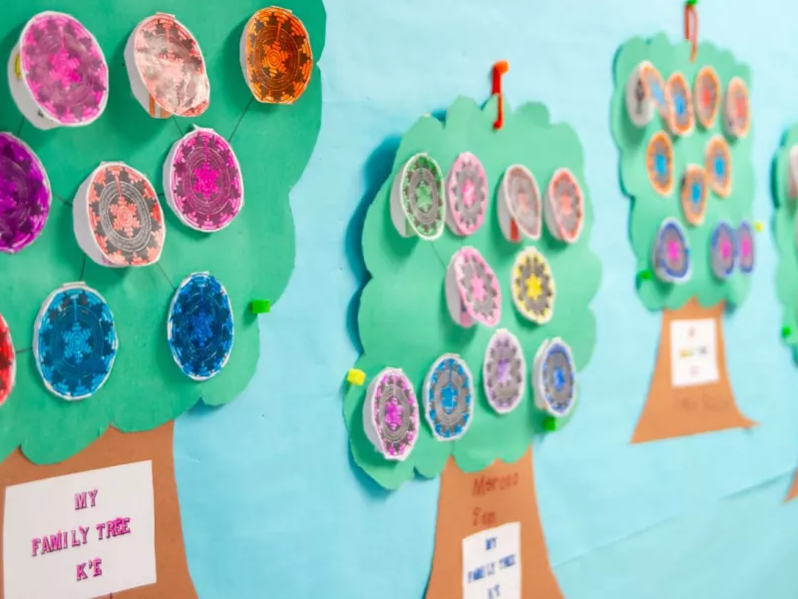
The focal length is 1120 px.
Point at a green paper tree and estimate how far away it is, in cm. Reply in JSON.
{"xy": [700, 292], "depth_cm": 158.0}
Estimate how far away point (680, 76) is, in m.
1.533
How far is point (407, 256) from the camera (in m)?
1.191
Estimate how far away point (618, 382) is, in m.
1.454
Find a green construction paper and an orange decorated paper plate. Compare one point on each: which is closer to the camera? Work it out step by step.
Green construction paper: pixel (421, 297), depth ≈ 120.5 cm
Orange decorated paper plate: pixel (275, 56), depth ≈ 106.8 cm
Compare the depths: 106.8 < 120.5
Closer to the camera: orange decorated paper plate
